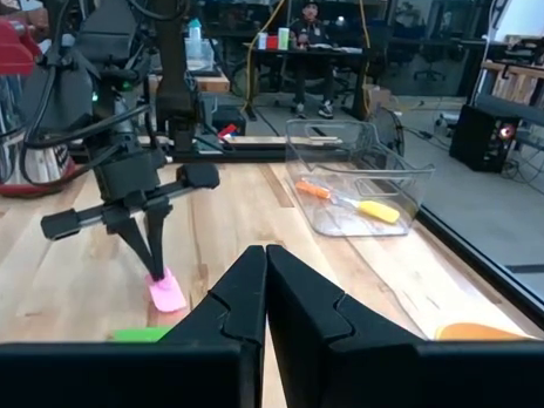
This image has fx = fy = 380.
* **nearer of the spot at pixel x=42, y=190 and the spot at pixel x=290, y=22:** the spot at pixel x=42, y=190
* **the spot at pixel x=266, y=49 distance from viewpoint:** 339.3 centimetres
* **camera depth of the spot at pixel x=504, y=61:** 322.8 centimetres
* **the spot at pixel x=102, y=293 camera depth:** 39.8 centimetres
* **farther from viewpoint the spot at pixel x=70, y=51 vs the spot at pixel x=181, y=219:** the spot at pixel x=181, y=219
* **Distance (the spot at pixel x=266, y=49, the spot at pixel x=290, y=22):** 49.8 centimetres
